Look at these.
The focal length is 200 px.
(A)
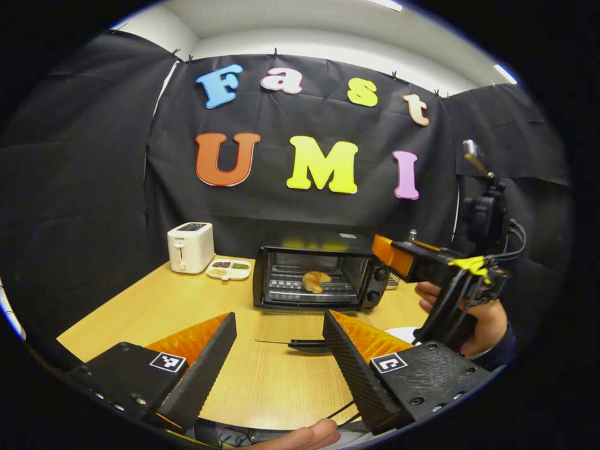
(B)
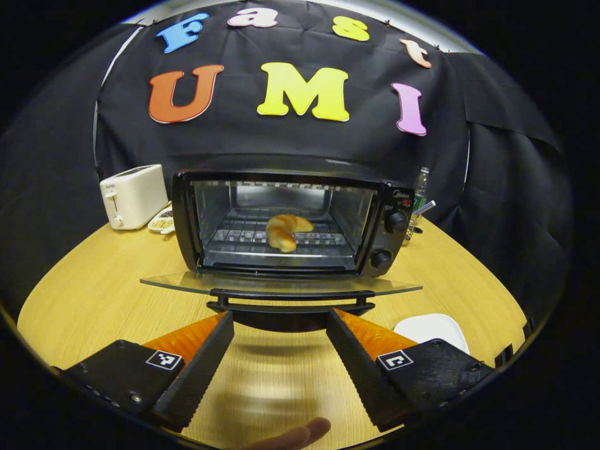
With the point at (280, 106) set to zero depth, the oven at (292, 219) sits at -0.224 m.
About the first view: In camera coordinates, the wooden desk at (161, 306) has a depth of 0.360 m.
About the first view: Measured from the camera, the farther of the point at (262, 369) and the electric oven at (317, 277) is the electric oven at (317, 277).
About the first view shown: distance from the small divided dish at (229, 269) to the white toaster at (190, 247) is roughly 0.152 m
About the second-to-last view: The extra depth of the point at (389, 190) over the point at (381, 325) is 0.490 m.
